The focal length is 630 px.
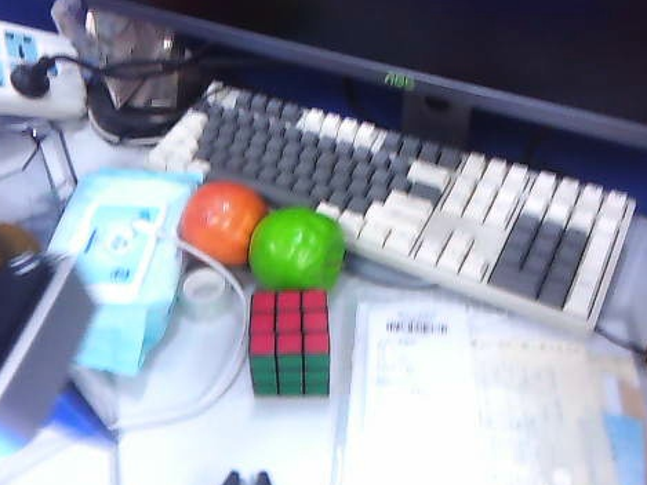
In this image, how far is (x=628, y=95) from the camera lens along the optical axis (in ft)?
1.295

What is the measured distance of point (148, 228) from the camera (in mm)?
544

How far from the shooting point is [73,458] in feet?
1.471

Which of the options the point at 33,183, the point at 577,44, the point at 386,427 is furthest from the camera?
the point at 33,183

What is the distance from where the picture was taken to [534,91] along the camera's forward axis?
420mm

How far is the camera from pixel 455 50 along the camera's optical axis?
0.424m

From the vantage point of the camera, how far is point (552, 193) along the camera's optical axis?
0.547 meters

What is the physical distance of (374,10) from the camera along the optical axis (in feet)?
1.416

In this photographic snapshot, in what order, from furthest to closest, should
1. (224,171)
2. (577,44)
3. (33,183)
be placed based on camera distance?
(224,171) > (33,183) > (577,44)

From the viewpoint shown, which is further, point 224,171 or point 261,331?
point 224,171

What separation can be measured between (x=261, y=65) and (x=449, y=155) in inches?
9.34

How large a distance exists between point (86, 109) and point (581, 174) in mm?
535

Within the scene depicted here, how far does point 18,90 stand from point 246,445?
45.7cm

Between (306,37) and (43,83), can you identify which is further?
(43,83)

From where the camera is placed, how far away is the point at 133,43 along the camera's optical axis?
25.38 inches

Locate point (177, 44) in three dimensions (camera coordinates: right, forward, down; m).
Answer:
(-0.152, 0.647, -0.205)

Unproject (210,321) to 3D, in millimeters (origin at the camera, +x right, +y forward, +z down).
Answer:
(-96, 532, 68)

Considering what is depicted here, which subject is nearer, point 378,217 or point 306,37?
point 306,37

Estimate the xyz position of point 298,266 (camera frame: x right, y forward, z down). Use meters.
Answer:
(-0.019, 0.488, 0.019)

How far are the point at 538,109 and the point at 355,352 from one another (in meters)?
0.225

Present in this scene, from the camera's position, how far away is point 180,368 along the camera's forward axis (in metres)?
0.500

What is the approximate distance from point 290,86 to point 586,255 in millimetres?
356

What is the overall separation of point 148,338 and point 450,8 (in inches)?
12.59
